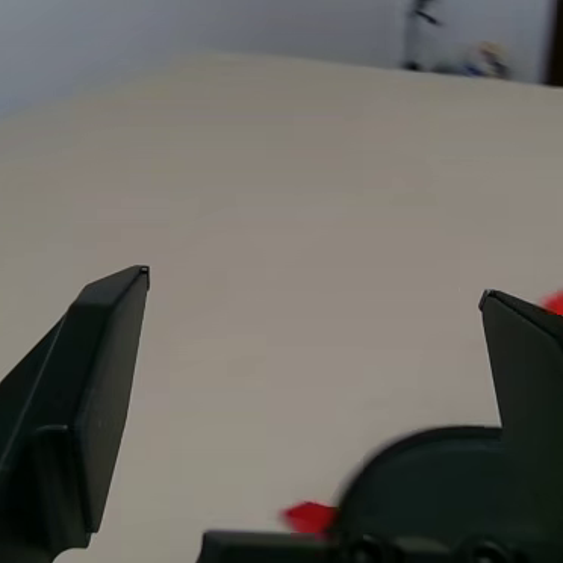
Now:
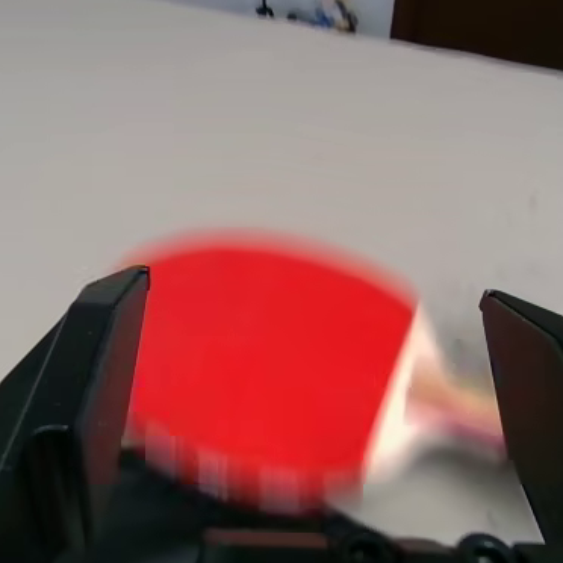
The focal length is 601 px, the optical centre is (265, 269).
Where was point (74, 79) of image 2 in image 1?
[303, 136]
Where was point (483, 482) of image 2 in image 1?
out of view
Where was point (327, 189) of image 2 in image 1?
out of view
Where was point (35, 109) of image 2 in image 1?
[279, 163]
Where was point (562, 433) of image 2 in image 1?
on the gripper
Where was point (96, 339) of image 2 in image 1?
on the gripper
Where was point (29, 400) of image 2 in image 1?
on the gripper
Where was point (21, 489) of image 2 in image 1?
on the gripper
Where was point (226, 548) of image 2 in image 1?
on the gripper
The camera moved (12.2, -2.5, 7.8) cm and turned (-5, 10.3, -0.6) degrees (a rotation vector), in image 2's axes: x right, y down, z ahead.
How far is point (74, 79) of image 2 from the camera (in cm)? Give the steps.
Match in image 1: (303, 136)
Lens distortion: small
Without the rotation = (303, 136) rotated by (5, -10.3, 0.6) degrees = (196, 79)
Parallax in x = 196 − 74 = 122 px
Pixels from centre = 196 − 265 = -69 px
Depth = (focal length × move right − pixels from centre × move ahead) / parallax = (601 × 12.2 − (-69) × 7.8) / 122 = (7332.2 − (-538.2)) / 122 = 7870.4 / 122 = 64.5 cm
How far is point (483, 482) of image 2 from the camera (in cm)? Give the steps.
Match in image 1: out of view, so can't triangulate
Estimated depth ≈ 28.8 cm
